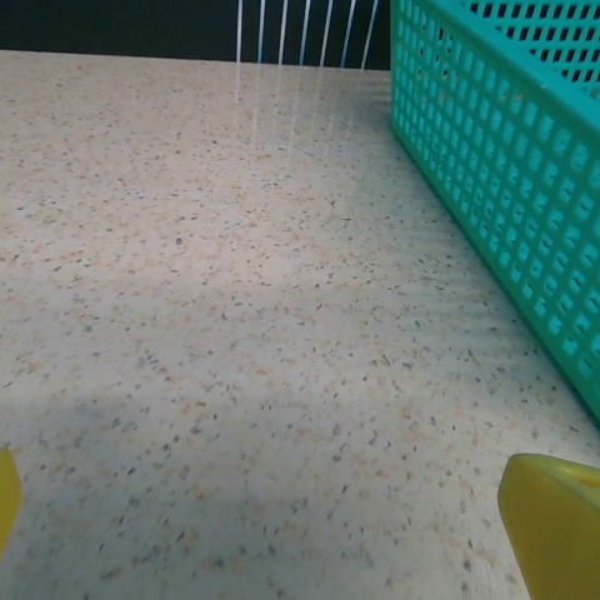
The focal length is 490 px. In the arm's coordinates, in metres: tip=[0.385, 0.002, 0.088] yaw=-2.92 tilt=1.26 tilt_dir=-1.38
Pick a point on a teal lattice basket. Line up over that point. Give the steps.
Teal lattice basket: at (526, 211)
Where the gripper would land: (240, 590)
Offset right in the picture ≈ 0.114 m
Offset up in the picture ≈ 0.128 m
Picture right, in the arm's axes = (cos(yaw), sin(yaw)) = (cos(-2.92), sin(-2.92)) = (-0.976, -0.220)
Picture up, in the arm's axes = (-sin(yaw), cos(yaw)) = (0.220, -0.976)
Move = offset right × picture right + offset up × picture up = 0.114 × (-0.976, -0.220) + 0.128 × (0.220, -0.976) = (-0.083, -0.150) m
New position = tip + move = (0.385, 0.002) + (-0.083, -0.150) = (0.302, -0.148) m
Distance to move = √((-0.083)² + (-0.150)²) = 0.171 m
Lined up to begin with (within 0.02 m)? 0.171 ≥ 0.02, so no
